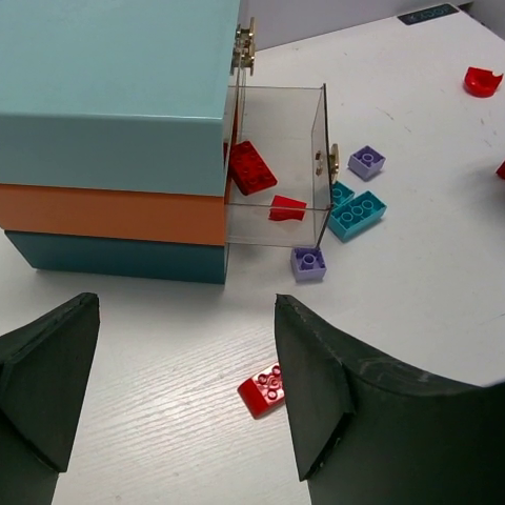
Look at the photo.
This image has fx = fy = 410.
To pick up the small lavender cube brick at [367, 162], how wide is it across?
3.8 centimetres

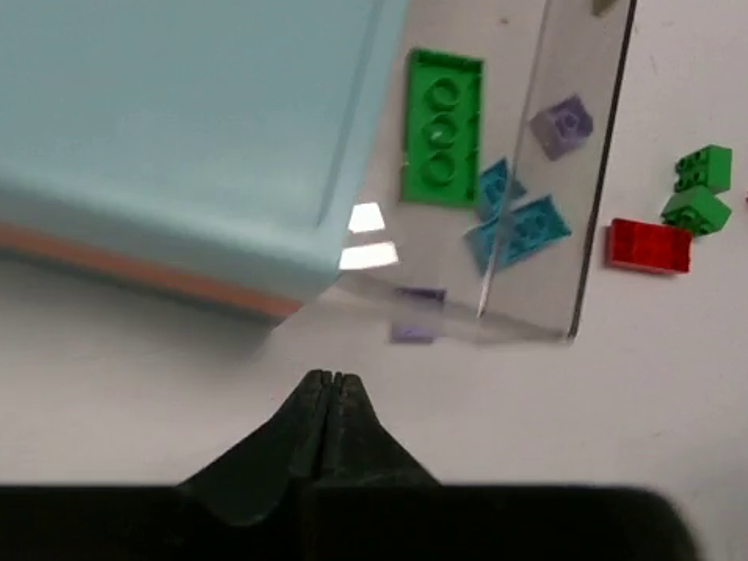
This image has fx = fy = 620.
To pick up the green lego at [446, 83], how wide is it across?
3.2 centimetres

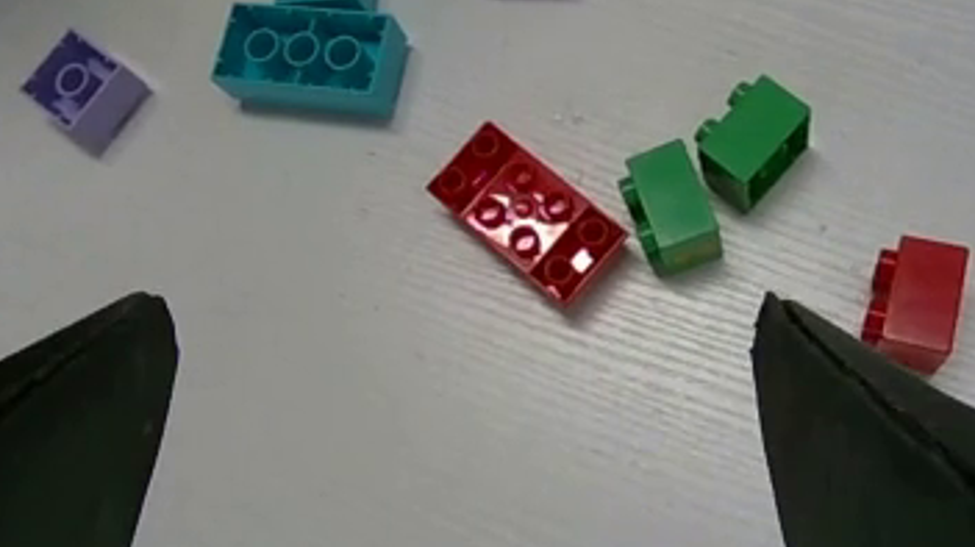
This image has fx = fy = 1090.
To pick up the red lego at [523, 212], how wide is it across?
3.1 centimetres

